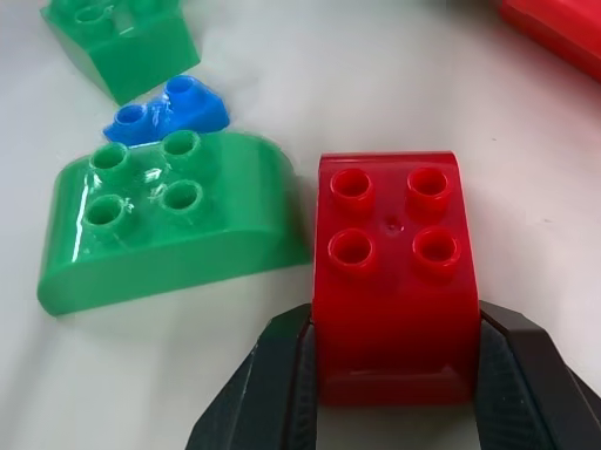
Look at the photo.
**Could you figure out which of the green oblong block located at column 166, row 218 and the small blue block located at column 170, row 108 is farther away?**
The small blue block.

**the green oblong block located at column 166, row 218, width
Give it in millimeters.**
About 33 millimeters.

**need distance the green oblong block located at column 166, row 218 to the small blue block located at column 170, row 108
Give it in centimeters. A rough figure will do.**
About 5 centimeters.

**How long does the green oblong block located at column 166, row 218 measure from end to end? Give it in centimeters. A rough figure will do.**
About 5 centimeters.

